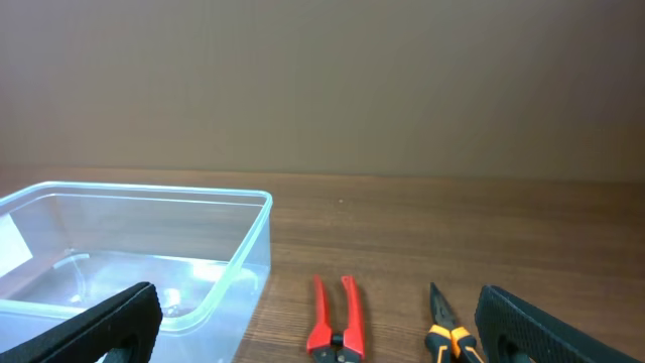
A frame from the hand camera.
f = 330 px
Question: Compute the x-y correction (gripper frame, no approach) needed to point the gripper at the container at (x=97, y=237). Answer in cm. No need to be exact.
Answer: 29 cm left; 17 cm down

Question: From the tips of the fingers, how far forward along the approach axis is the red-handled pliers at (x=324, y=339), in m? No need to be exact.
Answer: 0.13 m

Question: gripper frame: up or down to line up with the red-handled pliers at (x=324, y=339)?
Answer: down

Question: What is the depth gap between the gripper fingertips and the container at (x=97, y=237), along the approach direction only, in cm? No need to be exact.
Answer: 28 cm

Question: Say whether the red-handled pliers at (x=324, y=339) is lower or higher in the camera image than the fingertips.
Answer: lower

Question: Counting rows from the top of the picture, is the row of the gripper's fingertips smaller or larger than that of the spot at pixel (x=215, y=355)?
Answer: smaller

